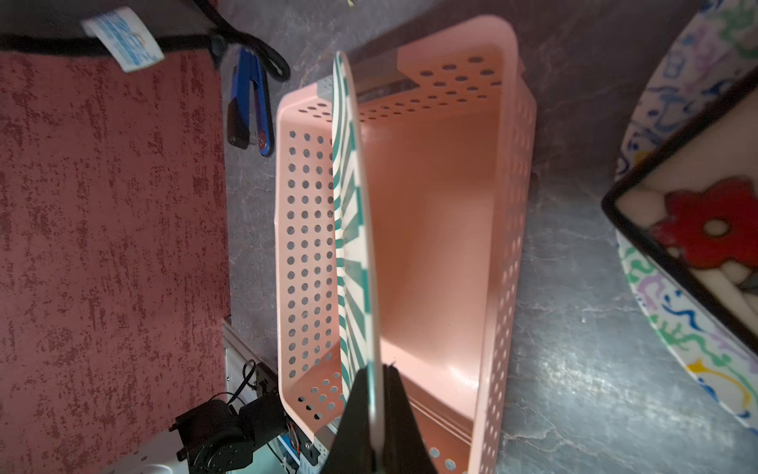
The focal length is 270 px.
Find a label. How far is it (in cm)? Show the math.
Location: (119, 28)
Edge pixels: (109, 51), (143, 23)
Apparent size = sqrt((143 - 109)**2 + (51 - 23)**2) = 44 px
Actual size ~ 2.7 cm
Depth = focal length * actual size / apparent size = 270 * 2.7 / 44 = 16.6 cm
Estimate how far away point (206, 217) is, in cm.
62.2
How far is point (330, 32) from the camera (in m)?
0.315
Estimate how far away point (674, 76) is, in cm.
13.4
